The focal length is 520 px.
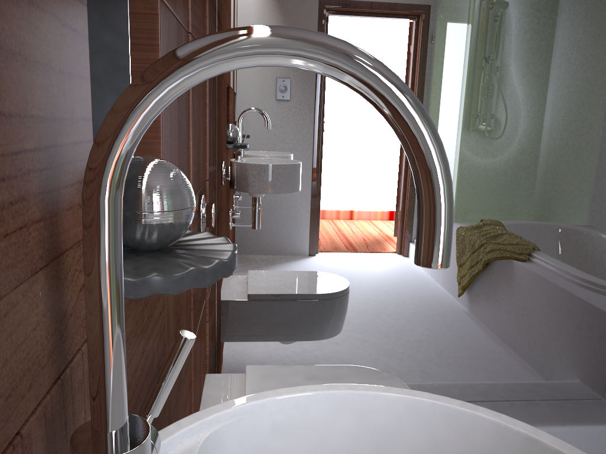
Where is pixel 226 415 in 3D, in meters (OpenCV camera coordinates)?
(-0.07, 0.17, 0.46)

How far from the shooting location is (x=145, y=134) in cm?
72

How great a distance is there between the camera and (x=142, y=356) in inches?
23.9

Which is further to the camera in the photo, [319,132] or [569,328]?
[569,328]

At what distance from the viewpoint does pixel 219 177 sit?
166 centimetres

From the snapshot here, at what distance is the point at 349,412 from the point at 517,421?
152 mm

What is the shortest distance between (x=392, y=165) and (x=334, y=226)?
0.89 feet

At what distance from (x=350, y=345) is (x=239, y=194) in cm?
65

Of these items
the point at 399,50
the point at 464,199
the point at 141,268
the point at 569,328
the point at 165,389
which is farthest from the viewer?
the point at 569,328

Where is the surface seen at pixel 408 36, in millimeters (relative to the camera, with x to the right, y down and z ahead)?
(325, -588, 1621)

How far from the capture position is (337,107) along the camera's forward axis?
1.65m

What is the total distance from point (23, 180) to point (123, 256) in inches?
10.6

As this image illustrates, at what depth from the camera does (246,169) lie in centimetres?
166

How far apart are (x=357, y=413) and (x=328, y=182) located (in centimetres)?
123

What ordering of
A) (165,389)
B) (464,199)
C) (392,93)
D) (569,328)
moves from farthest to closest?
(569,328), (464,199), (165,389), (392,93)

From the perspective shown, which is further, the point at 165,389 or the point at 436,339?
the point at 436,339

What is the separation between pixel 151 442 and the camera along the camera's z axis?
1.09 ft

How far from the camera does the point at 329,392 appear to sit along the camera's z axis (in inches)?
19.8

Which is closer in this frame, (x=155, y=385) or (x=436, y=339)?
(x=155, y=385)

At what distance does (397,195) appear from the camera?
172 centimetres

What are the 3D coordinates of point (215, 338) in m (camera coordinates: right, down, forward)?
(-0.29, 0.37, 1.76)

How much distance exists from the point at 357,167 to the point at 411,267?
0.39 m

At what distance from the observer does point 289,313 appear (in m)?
1.77
